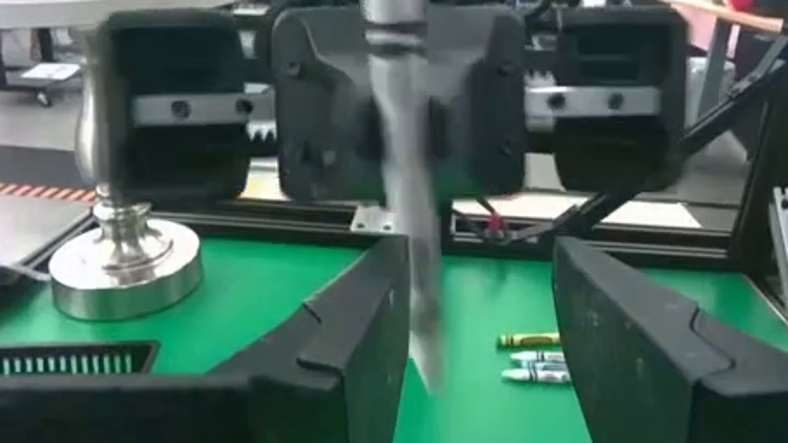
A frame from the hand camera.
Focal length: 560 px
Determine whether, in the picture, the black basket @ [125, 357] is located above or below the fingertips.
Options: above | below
below
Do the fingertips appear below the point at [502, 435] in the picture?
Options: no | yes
no
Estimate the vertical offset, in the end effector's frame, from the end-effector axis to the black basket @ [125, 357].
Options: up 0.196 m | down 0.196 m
down 0.196 m
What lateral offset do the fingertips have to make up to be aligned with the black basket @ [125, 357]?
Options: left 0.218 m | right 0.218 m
left 0.218 m
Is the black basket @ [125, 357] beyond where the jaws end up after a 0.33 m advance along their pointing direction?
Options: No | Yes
No
